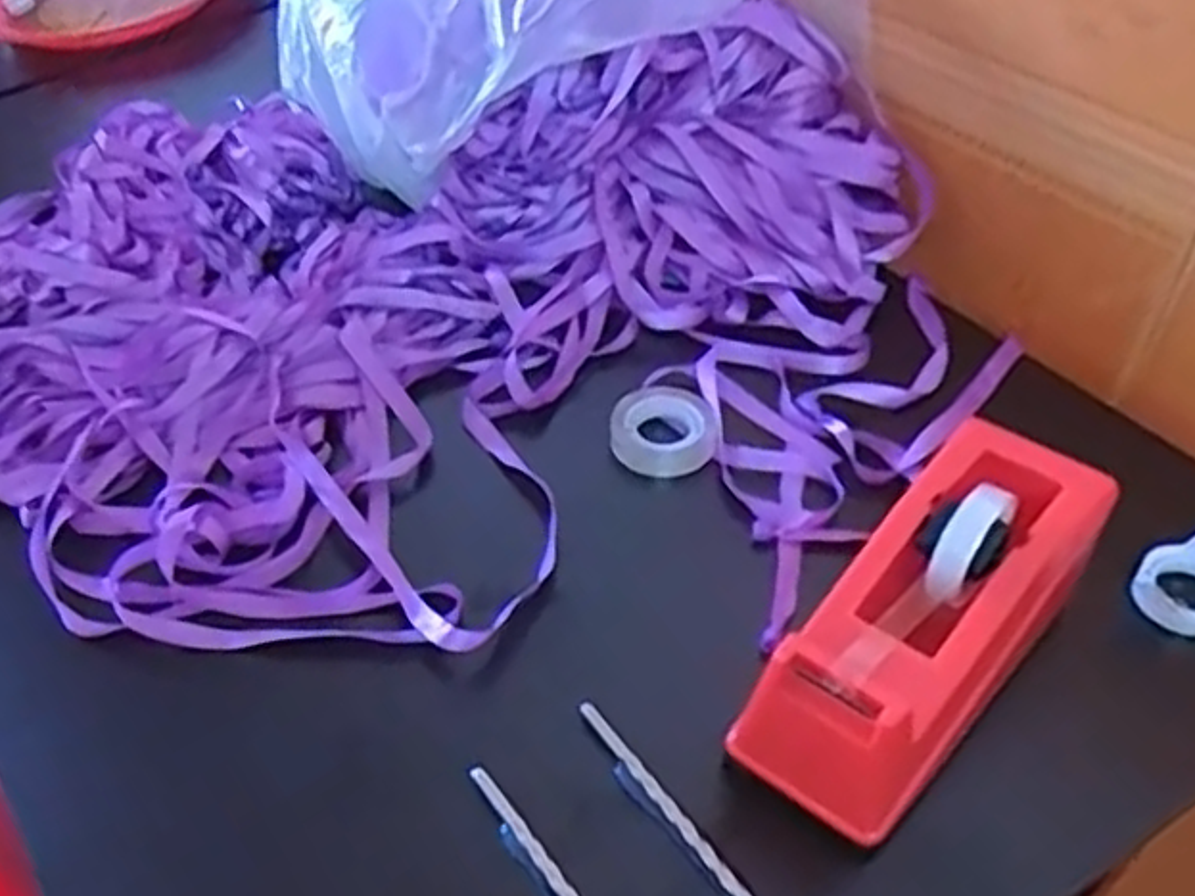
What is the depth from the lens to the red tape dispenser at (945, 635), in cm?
40.8
